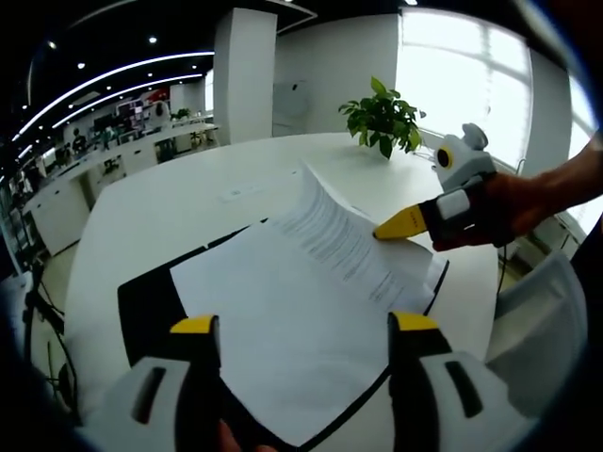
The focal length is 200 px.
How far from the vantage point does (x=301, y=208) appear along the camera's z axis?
15.58 inches

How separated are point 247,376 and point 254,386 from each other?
0.014m

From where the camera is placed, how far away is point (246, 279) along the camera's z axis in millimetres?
255

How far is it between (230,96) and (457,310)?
2.895 meters

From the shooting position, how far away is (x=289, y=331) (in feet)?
0.645

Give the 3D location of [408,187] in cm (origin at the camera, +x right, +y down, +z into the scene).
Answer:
(33.8, -12.3, 57.2)

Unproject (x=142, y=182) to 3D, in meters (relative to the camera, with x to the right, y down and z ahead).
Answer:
(-0.608, -0.165, 0.554)

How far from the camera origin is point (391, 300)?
0.227 metres

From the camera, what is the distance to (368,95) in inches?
82.14

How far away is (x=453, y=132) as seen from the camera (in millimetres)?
1597

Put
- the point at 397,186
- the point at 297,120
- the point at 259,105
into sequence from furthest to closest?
the point at 297,120
the point at 259,105
the point at 397,186

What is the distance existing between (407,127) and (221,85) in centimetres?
261.4

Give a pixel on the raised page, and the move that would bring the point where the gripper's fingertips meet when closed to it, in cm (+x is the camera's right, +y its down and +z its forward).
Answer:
(334,236), offset (4.8, -4.1, 21.0)

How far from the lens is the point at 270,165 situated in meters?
0.652

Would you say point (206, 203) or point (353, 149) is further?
point (353, 149)

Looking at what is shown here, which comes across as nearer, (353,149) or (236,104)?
(353,149)

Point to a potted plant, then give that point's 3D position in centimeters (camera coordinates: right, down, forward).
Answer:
[382,119], at (33.4, -45.7, 71.4)

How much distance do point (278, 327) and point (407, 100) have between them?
2.644m

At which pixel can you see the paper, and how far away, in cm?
[283, 319], 20.9 cm

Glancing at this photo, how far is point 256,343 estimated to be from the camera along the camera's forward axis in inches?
7.19
